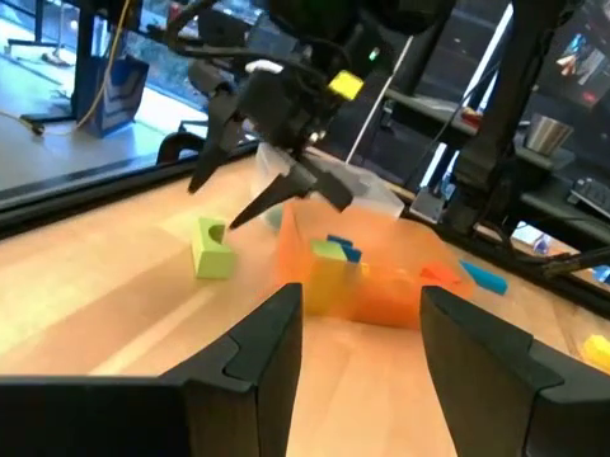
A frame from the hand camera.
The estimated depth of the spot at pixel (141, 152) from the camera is 283.5 cm.
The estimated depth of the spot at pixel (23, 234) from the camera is 35.1 cm.
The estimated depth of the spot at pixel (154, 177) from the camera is 49.3 cm.
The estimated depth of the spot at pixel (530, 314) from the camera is 53.9 cm.
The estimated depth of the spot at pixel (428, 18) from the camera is 34.8 cm.
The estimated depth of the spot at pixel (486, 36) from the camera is 281.5 cm.
